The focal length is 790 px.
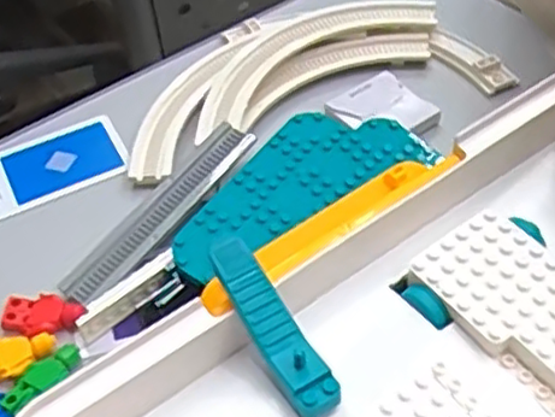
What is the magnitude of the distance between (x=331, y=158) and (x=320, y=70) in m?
0.105

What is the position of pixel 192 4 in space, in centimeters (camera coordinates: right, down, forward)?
(-13.7, -32.7, 126.3)

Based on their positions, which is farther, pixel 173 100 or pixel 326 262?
pixel 173 100

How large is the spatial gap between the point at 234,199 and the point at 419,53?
184 millimetres

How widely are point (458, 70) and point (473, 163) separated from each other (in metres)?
0.175

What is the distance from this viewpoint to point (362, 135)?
1.368 ft

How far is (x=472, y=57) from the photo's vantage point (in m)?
0.498

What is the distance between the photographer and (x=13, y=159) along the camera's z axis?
465 mm

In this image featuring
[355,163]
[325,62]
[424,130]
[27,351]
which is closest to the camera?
[27,351]

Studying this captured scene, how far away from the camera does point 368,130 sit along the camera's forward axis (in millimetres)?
420

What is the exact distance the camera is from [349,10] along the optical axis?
532 mm

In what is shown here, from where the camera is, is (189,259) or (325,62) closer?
(189,259)

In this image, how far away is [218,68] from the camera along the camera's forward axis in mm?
499

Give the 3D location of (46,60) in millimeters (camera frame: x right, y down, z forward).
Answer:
(-422, -269, 1442)

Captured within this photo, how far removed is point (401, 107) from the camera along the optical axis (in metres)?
0.455

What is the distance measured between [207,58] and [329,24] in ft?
0.274

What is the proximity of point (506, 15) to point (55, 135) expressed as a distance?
1.025 ft

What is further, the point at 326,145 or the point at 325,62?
the point at 325,62

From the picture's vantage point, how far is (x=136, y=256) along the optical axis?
0.390 m

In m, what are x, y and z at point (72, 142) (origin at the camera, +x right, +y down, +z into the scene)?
(-0.121, -0.039, 0.469)

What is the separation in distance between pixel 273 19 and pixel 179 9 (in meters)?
0.746

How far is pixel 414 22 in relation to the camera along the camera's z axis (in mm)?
517

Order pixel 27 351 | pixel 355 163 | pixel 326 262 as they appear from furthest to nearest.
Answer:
pixel 355 163
pixel 27 351
pixel 326 262
